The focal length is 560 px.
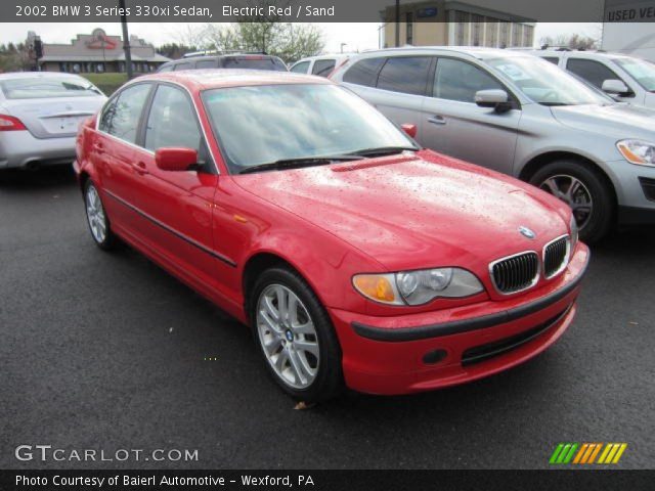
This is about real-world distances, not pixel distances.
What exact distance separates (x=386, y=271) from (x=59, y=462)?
1.64 meters

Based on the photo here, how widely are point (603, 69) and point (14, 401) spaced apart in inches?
345

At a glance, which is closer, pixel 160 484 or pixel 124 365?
pixel 160 484

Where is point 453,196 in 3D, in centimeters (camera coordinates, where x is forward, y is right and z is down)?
(290, 66, -25)

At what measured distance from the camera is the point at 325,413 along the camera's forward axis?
2697 millimetres

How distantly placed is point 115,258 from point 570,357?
12.3ft

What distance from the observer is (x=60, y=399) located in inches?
112

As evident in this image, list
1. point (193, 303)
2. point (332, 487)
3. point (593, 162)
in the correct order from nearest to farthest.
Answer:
point (332, 487) → point (193, 303) → point (593, 162)

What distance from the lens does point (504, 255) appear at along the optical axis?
2473mm

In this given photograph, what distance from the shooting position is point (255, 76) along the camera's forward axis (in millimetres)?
3904

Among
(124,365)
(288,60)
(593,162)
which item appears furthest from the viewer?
(288,60)

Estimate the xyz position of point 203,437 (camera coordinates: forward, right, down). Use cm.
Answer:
(255, -57, 88)

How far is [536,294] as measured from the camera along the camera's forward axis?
2.58 meters

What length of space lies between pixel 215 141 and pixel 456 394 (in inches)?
76.4

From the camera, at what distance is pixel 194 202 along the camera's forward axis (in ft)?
10.7

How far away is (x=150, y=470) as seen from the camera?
2.37m

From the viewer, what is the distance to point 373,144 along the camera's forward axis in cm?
367

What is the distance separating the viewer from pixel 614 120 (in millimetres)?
4727

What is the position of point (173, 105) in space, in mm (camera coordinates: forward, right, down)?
(3744, -1039, -942)

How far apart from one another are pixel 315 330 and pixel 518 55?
15.3ft

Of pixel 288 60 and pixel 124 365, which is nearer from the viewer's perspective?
pixel 124 365

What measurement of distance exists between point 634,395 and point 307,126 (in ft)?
7.79

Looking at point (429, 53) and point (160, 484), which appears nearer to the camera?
point (160, 484)
